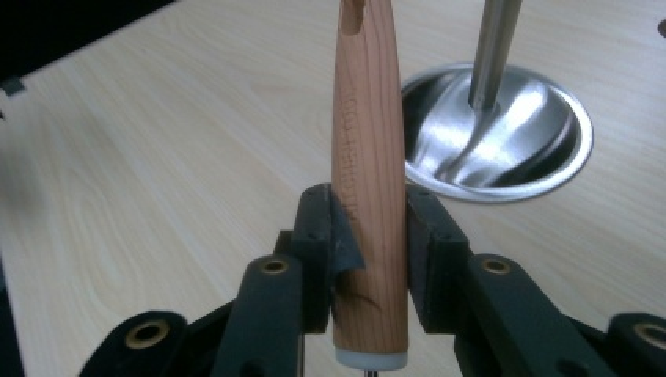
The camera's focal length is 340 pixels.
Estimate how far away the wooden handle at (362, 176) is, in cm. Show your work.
True size ≈ 1.9 cm
Opposite edges: (333, 177), (404, 176)
Apparent size = √((404 - 333)² + (177 - 176)²) = 71 px
Distance from the camera = focal length × true size / apparent size = 340 × 1.9 / 71 = 9.1 cm
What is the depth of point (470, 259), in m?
0.073
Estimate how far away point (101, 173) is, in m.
0.294
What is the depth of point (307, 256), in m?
0.075
